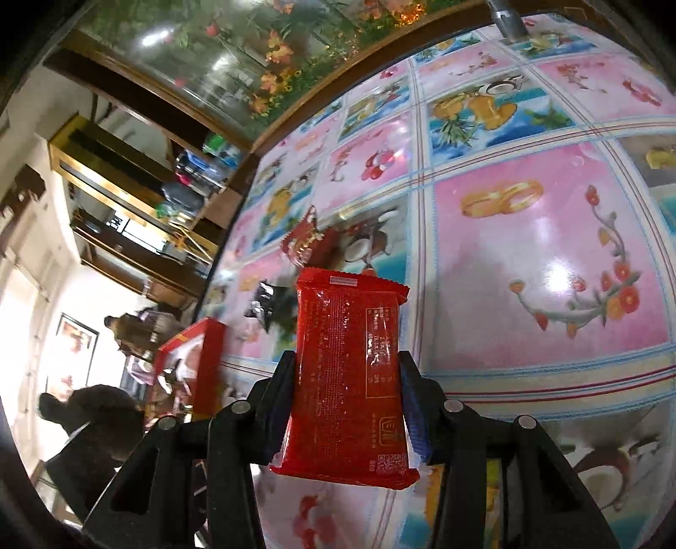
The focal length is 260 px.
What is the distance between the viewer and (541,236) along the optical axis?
0.103 m

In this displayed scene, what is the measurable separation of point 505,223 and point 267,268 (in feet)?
0.833

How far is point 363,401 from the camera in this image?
0.101 metres

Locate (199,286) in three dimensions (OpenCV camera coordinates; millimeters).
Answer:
(-2239, -67, 3563)

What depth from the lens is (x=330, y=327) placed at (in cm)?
12.2

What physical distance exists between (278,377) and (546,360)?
0.366ft

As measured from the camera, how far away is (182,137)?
46.30 inches

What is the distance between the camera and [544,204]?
10.5 cm

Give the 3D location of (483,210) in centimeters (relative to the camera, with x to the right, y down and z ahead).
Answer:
(8.3, -4.8, 13.3)

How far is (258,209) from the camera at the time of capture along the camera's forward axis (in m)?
0.439

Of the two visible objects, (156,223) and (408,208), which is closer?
(408,208)

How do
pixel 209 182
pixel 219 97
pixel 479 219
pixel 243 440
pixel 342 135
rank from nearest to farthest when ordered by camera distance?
pixel 243 440 < pixel 479 219 < pixel 342 135 < pixel 219 97 < pixel 209 182

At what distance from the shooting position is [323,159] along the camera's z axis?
1.098 feet

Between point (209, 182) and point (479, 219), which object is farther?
point (209, 182)

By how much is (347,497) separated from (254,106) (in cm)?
155.9

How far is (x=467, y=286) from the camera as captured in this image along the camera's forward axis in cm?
12.4

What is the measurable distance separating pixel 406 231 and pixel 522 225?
0.079 meters
